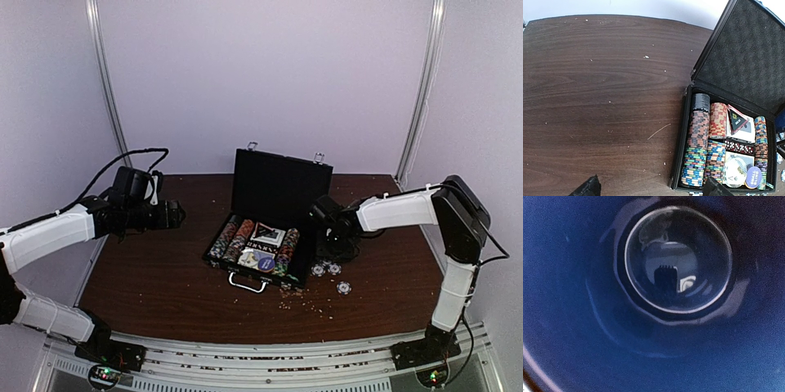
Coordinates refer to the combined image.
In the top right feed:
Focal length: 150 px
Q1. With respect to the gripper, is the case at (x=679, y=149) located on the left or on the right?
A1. right

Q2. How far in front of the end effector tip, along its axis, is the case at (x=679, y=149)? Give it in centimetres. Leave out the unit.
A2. 13.2

